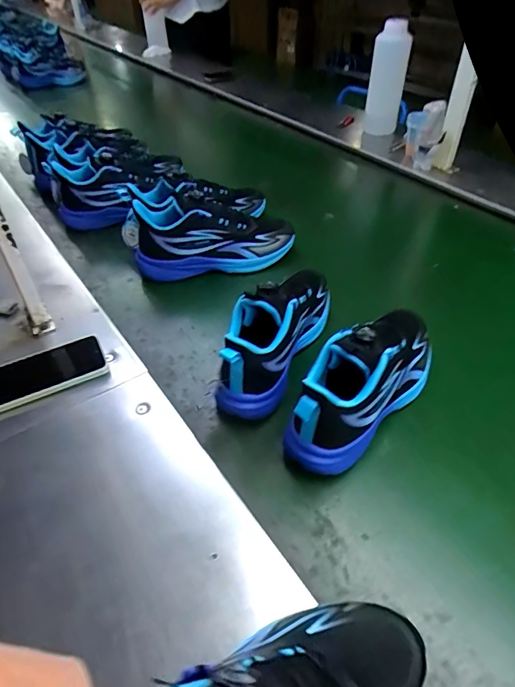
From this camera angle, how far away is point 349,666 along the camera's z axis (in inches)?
11.83

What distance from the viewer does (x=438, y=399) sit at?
1.999 ft

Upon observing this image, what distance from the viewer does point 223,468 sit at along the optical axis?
52.4cm

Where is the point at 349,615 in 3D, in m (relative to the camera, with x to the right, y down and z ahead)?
(0.069, 0.207, 0.340)

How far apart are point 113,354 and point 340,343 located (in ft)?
1.049

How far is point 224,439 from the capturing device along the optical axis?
1.787ft

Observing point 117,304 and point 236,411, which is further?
point 117,304

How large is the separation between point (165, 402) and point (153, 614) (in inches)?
9.03

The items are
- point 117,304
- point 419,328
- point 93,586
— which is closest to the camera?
point 93,586

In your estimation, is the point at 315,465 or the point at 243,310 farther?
the point at 243,310

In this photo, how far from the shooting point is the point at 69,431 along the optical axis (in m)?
0.530

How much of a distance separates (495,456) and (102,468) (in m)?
0.461

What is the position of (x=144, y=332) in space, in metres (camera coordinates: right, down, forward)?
(-0.171, -0.016, 0.678)

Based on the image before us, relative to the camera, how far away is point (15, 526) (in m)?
0.443

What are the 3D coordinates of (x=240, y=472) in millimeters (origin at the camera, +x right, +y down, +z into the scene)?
(-20, 149, 519)

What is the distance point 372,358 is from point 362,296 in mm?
658

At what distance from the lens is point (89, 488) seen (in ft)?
1.562

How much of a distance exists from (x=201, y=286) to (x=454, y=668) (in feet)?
1.990

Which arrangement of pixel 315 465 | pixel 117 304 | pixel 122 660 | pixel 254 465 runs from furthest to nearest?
pixel 117 304 > pixel 254 465 > pixel 315 465 > pixel 122 660

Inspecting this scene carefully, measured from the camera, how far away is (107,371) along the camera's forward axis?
0.581m

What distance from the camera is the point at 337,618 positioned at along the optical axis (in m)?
0.338

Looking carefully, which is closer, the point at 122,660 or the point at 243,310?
the point at 122,660

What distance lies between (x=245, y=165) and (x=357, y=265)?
433 millimetres
